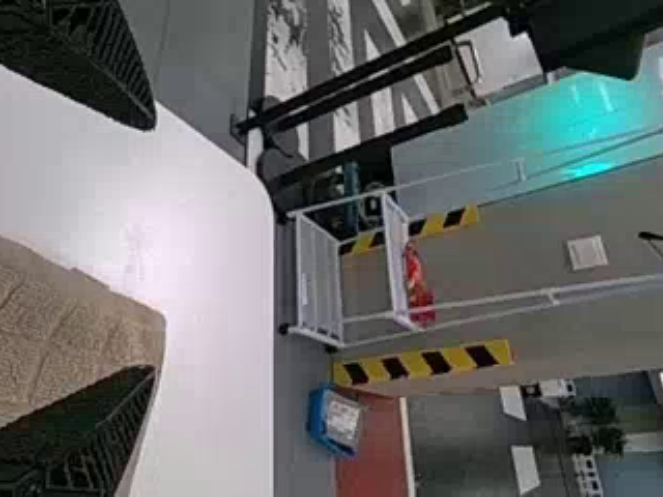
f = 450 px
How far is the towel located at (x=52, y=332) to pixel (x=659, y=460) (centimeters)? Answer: 1429.6
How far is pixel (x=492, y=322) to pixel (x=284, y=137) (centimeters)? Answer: 127.3
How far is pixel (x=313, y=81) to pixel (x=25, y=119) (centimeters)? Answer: 269.8
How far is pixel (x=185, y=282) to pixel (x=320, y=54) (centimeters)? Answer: 296.0
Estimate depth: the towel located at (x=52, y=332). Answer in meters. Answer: 0.228
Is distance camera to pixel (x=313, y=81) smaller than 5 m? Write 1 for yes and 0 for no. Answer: 1
